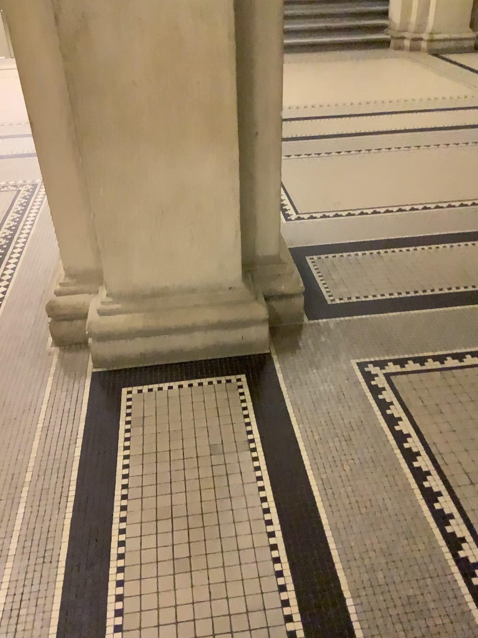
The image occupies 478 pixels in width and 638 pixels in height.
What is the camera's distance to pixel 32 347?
245 cm

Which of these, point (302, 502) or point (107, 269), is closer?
point (302, 502)

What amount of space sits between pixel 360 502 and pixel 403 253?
170 centimetres

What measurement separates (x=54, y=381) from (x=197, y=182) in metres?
0.96

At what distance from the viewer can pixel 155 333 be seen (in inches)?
88.1

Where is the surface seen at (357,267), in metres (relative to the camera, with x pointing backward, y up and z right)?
(-2.93, 0.27, 0.62)

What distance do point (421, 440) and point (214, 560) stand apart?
2.64ft

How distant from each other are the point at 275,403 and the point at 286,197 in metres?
1.95

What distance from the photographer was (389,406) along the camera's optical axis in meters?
2.04

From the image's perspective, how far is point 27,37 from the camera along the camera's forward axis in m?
1.85

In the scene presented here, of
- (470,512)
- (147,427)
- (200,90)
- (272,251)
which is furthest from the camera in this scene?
(272,251)

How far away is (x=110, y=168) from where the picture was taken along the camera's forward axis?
1.93m

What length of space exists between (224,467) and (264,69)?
138 centimetres

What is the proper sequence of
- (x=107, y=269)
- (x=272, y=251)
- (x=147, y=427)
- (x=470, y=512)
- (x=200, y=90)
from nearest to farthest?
(x=470, y=512) < (x=200, y=90) < (x=147, y=427) < (x=107, y=269) < (x=272, y=251)

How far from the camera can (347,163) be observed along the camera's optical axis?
4259 millimetres

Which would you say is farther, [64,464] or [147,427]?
[147,427]

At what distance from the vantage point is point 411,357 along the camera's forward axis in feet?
7.45

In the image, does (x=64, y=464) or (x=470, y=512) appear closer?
(x=470, y=512)

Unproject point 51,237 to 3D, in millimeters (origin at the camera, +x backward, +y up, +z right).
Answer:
(-3375, 484, -1119)

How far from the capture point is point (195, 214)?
207 centimetres

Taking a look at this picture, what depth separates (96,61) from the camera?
1.74 meters

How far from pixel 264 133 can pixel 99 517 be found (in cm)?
145

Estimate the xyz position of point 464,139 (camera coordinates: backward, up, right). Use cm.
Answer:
(-470, 151, 189)
